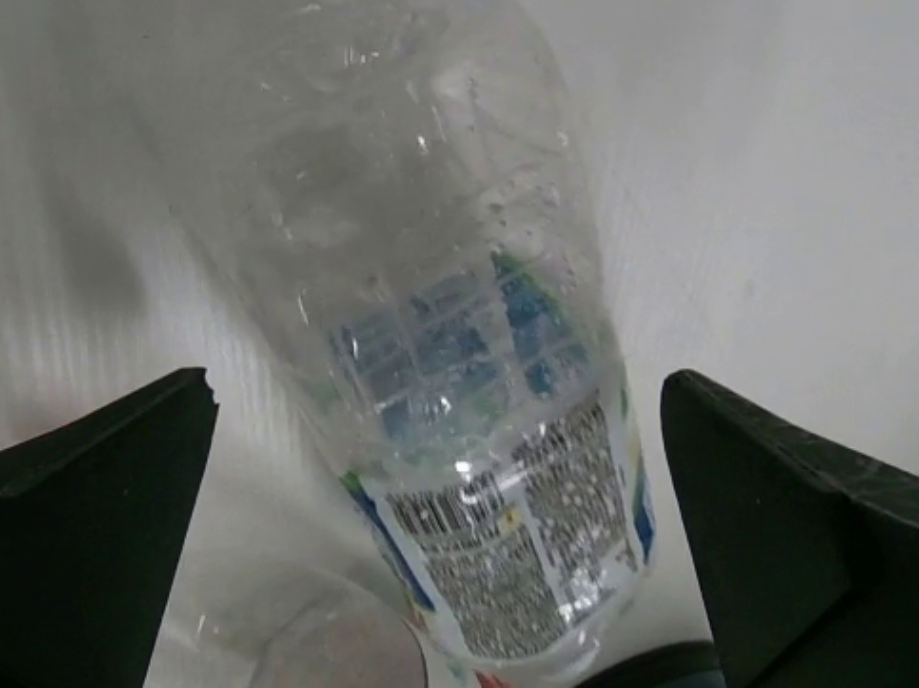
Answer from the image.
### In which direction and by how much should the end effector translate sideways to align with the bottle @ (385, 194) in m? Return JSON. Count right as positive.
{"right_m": -0.013}

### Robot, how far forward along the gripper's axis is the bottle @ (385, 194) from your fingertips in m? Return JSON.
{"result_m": 0.050}

